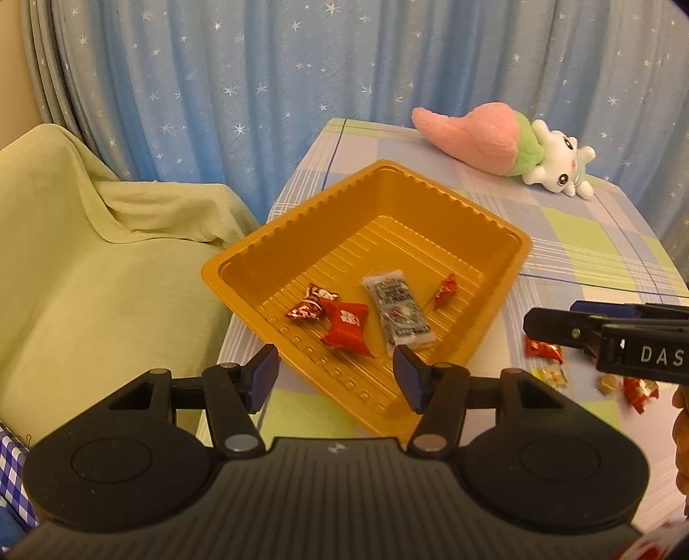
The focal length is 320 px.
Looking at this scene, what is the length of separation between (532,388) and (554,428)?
0.02 m

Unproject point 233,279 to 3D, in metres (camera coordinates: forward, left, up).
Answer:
(0.280, 0.093, -0.005)

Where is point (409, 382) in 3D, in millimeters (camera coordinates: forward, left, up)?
(110, -26, -40)

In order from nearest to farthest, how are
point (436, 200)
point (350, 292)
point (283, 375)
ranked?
point (283, 375) → point (350, 292) → point (436, 200)

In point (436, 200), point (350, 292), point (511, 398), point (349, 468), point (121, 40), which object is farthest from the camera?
point (121, 40)

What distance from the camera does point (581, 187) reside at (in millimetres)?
506

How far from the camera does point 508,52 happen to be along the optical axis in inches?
19.57

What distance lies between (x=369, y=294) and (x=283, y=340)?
0.12 meters

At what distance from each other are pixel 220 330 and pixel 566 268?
2.267 feet

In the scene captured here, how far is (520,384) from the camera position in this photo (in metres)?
0.08

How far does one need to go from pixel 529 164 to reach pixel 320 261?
16.36 inches

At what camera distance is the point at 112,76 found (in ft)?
2.19

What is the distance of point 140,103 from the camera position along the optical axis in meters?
0.72

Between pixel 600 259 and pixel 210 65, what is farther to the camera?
pixel 210 65

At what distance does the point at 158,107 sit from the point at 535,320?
3.322 feet

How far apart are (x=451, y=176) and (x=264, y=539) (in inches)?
22.17

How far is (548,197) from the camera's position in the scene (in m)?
0.50

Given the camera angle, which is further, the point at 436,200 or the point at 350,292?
the point at 436,200

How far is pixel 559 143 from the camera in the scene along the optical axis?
17.88 inches

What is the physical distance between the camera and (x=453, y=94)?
2.250 ft

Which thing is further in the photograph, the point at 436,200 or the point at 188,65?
the point at 188,65

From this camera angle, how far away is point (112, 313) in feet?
2.25

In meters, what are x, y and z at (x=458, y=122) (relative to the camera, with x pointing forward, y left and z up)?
(0.507, -0.221, 0.274)
